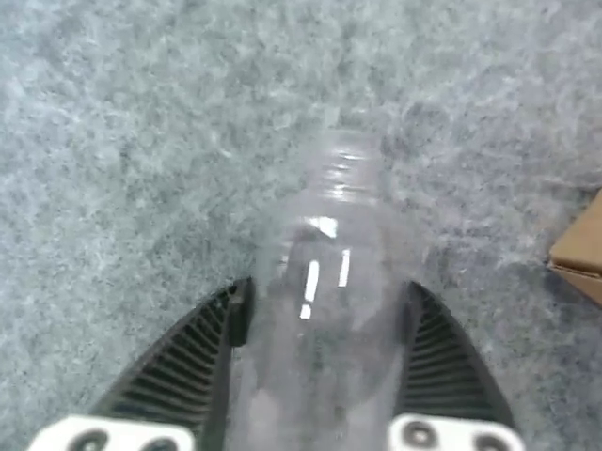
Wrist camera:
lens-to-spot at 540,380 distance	144 mm.
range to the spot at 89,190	156 mm.
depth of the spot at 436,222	149 mm.
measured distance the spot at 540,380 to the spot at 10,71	218 mm.
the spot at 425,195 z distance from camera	150 mm.
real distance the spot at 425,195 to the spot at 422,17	63 mm.
